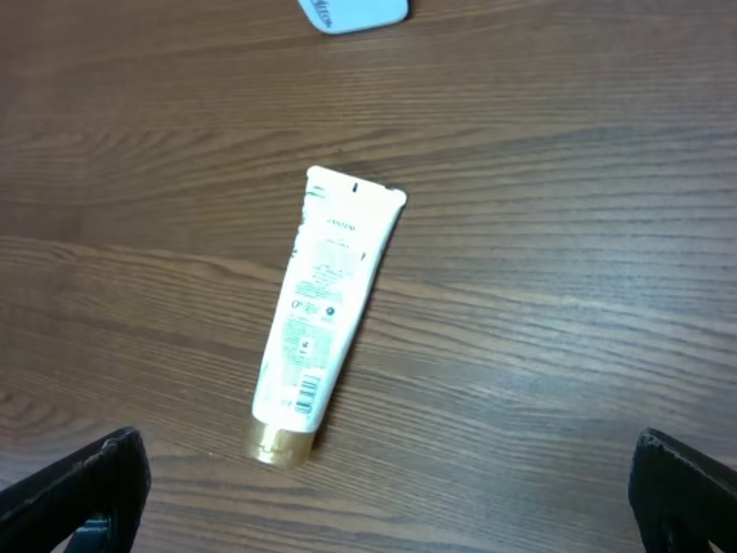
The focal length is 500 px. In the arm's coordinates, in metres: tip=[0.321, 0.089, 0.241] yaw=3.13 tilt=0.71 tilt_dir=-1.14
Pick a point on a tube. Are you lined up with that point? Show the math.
Tube: at (352, 208)
Where the gripper would land if lowered vertically: (520, 400)
Offset right in the image ≈ -0.115 m
Offset up in the image ≈ 0.139 m
Image right, in the arm's axes = (cos(yaw), sin(yaw)) = (cos(3.13), sin(3.13)) = (-1.000, 0.012)
Image up, in the arm's axes = (-sin(yaw), cos(yaw)) = (-0.012, -1.000)
Move = offset right × image right + offset up × image up = -0.115 × (-1.000, 0.012) + 0.139 × (-0.012, -1.000) = (0.113, -0.140) m
Goal = tip + move = (0.321, 0.089) + (0.113, -0.140) = (0.434, -0.051) m
Length of the move = √(0.113² + (-0.140)²) = 0.180 m
Lined up (within 0.02 m)? 0.180 ≥ 0.02, so no
